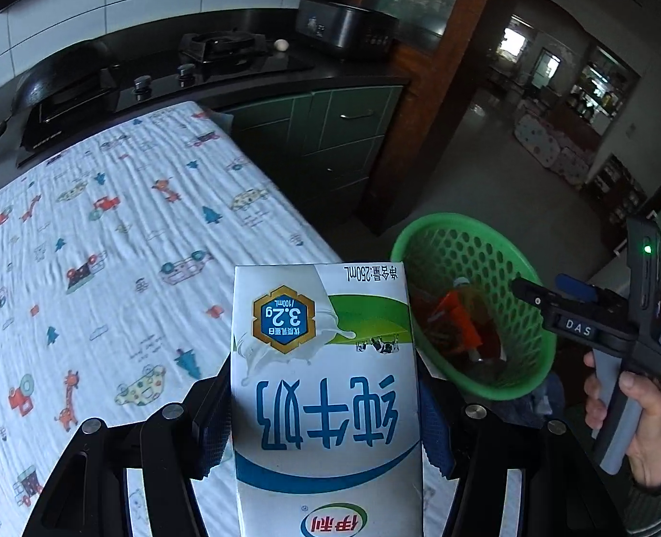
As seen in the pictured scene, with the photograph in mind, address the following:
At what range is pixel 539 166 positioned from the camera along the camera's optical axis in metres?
2.778

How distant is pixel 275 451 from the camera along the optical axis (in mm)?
78

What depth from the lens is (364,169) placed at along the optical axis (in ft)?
3.677

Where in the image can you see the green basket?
[530, 274]

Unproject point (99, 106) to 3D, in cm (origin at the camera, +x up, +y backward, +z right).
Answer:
(35.3, -42.1, -49.3)

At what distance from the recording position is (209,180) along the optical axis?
0.325 m

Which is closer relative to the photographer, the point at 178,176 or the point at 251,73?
the point at 178,176

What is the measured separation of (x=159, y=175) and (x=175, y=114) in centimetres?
17.6

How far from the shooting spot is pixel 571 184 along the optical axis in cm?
278.0

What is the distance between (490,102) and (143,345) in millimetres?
5257

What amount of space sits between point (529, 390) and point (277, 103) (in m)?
0.727

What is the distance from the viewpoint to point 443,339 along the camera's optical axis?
35.4 centimetres

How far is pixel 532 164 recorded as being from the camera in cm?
273.2

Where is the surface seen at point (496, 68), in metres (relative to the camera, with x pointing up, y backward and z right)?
(3.896, -4.114, 3.227)

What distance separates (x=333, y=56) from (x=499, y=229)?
154.2 cm

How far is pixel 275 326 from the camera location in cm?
9.6

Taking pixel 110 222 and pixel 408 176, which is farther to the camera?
pixel 408 176

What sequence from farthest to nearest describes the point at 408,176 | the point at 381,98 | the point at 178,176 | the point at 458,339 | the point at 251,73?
the point at 408,176
the point at 381,98
the point at 251,73
the point at 458,339
the point at 178,176
